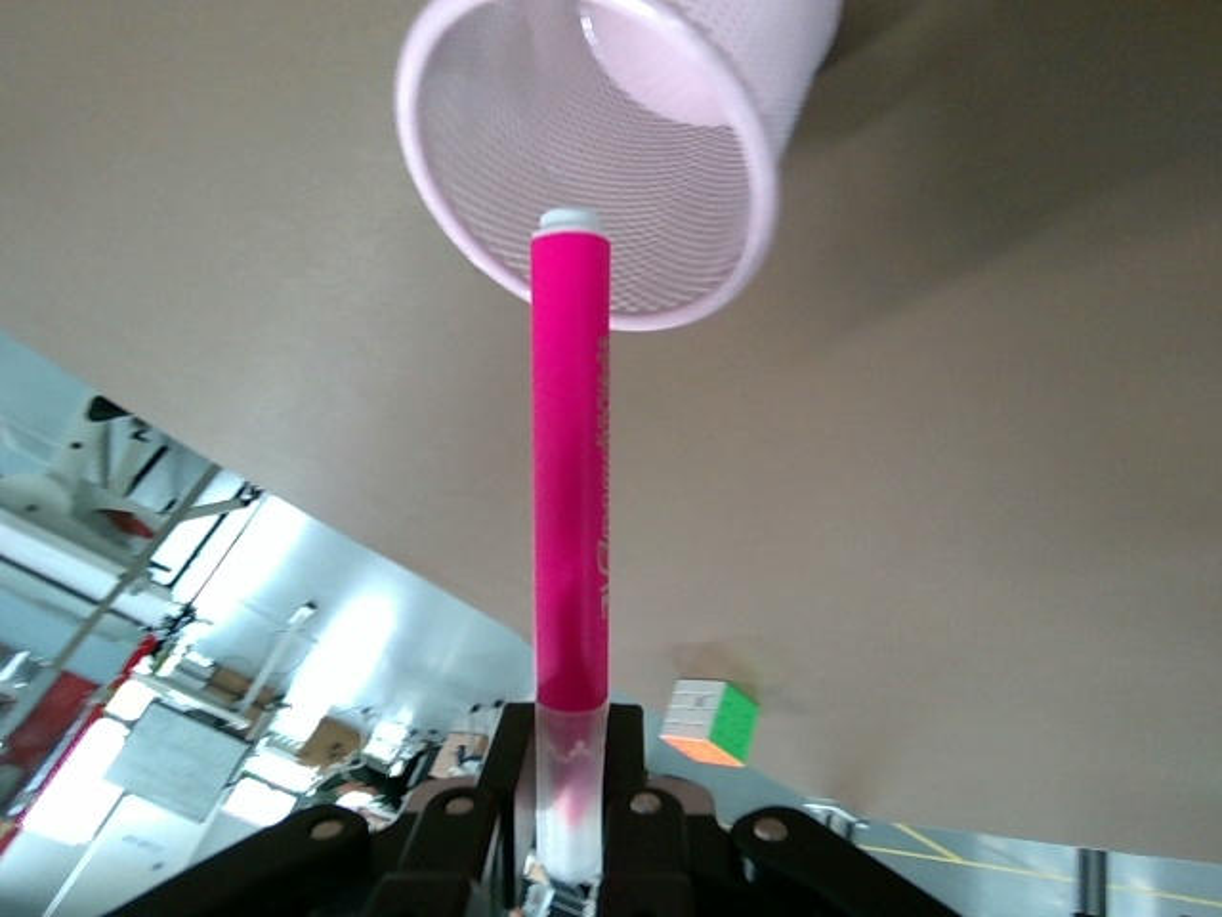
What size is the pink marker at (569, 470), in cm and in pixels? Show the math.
Actual size ≈ 12.5 cm
Endpoints: (569, 209), (569, 881)
Size in pixels = 881 - 209 = 672 px
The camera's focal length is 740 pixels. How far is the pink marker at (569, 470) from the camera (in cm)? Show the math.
Distance from the camera = focal length · actual size / size in pixels = 740 · 12.5 / 672 = 13.8 cm
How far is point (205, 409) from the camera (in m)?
0.573
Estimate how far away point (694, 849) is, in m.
0.111
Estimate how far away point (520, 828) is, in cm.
13.5
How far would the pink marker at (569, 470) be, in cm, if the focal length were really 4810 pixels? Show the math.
Distance from the camera = focal length · actual size / size in pixels = 4810 · 12.5 / 672 = 89.5 cm
